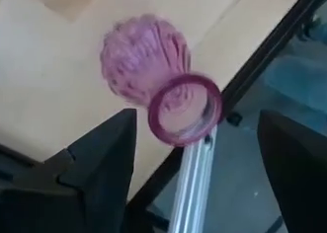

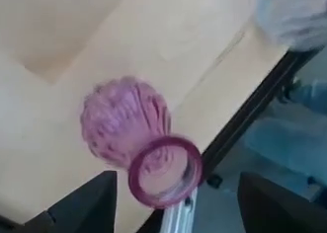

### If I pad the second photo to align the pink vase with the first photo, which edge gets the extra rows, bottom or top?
bottom

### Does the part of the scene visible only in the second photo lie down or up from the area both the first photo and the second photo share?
up

